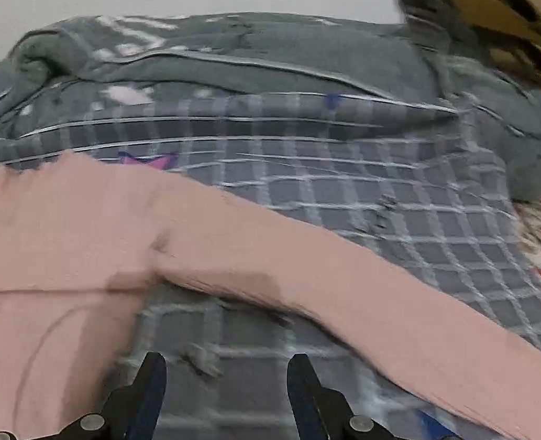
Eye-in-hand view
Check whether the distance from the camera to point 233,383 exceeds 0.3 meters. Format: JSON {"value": false}
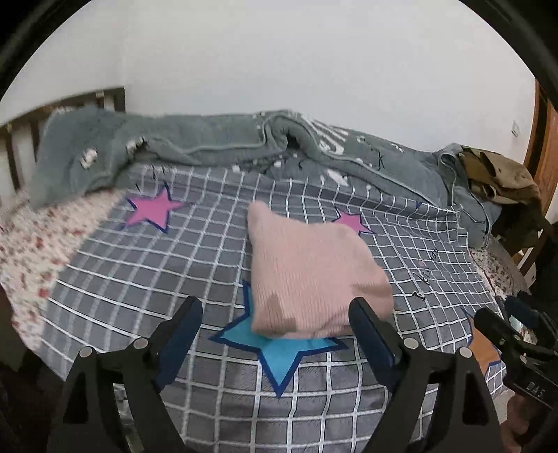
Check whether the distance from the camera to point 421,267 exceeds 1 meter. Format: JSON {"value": false}
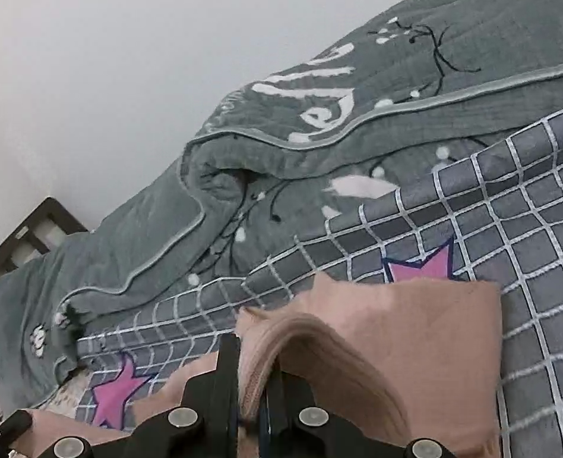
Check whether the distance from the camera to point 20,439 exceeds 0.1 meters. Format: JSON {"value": true}
